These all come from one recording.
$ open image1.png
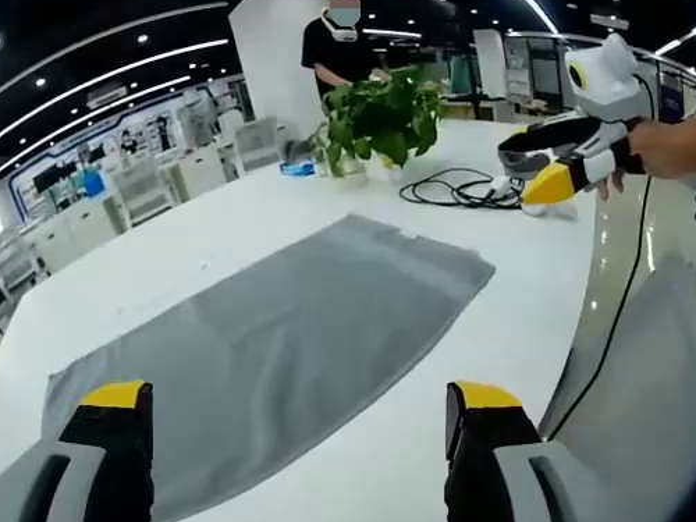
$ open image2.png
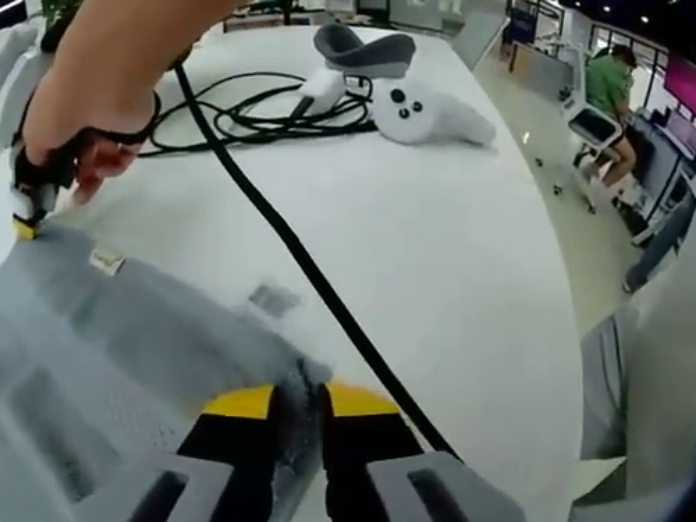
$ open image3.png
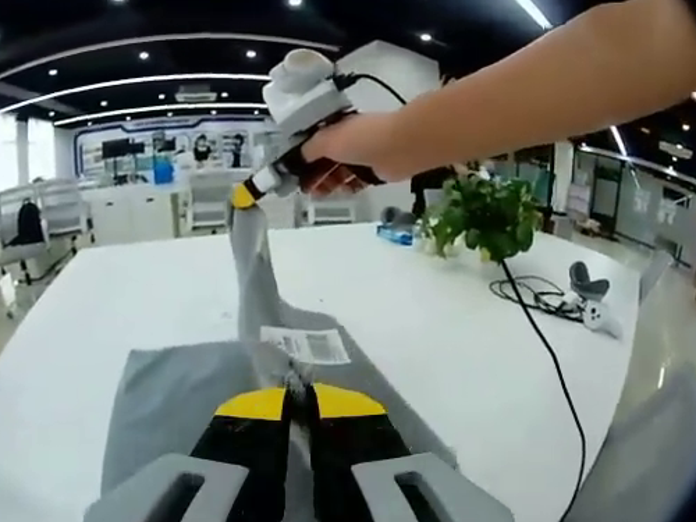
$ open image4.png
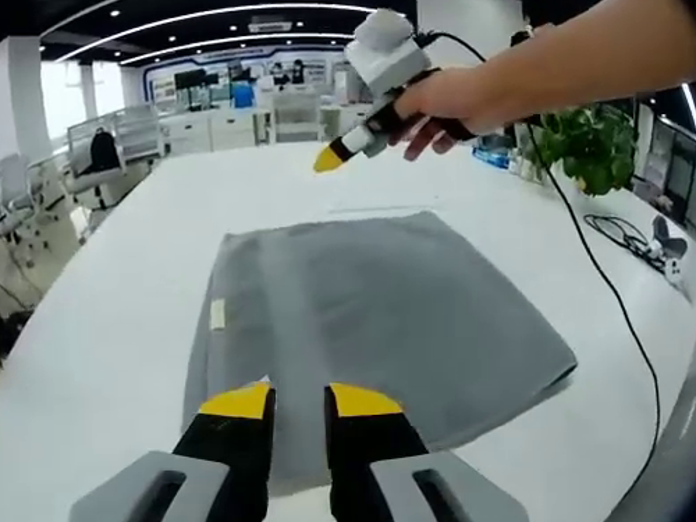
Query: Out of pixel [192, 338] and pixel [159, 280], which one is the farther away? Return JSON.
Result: {"result": "pixel [159, 280]"}
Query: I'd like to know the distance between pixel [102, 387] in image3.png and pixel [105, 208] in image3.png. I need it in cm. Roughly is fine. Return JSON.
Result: {"result_cm": 255}
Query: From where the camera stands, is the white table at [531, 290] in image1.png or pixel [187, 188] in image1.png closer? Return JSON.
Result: {"result": "white table at [531, 290] in image1.png"}
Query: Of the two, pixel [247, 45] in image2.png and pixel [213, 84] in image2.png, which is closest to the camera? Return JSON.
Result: {"result": "pixel [213, 84] in image2.png"}
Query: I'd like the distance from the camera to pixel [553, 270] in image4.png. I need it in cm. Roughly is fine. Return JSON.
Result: {"result_cm": 39}
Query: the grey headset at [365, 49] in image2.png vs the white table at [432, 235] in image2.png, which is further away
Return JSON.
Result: {"result": "grey headset"}
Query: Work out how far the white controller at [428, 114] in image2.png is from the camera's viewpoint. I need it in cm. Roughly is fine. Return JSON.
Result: {"result_cm": 25}
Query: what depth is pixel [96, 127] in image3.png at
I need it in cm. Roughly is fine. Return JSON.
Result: {"result_cm": 408}
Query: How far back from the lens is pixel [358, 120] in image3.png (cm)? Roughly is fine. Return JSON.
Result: {"result_cm": 24}
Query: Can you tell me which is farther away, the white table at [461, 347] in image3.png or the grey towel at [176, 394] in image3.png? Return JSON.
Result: {"result": "white table"}
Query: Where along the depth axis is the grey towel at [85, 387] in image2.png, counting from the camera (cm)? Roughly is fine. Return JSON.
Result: {"result_cm": 10}
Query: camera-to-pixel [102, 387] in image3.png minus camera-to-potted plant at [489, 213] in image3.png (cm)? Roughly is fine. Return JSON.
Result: {"result_cm": -49}
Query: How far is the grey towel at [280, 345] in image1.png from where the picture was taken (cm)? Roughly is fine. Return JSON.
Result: {"result_cm": 35}
